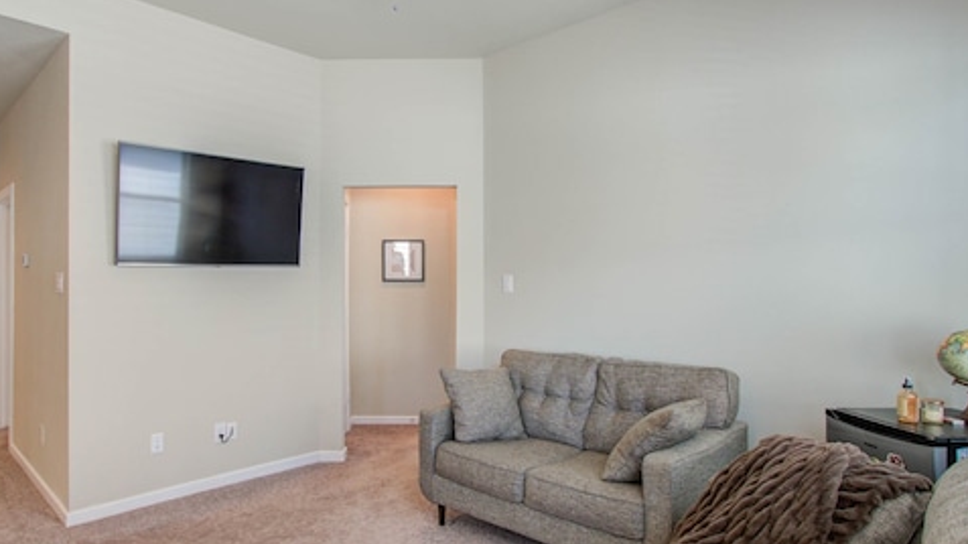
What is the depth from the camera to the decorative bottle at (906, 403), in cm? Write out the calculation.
Edges: (908, 376), (908, 424)
True size parallel to the image plane ~ 18.1 cm
Size in pixels = 424 - 376 = 48 px
Focal length ~ 600 px
Distance = focal length * true size / size in pixels = 600 * 18.1 / 48 = 226.2 cm
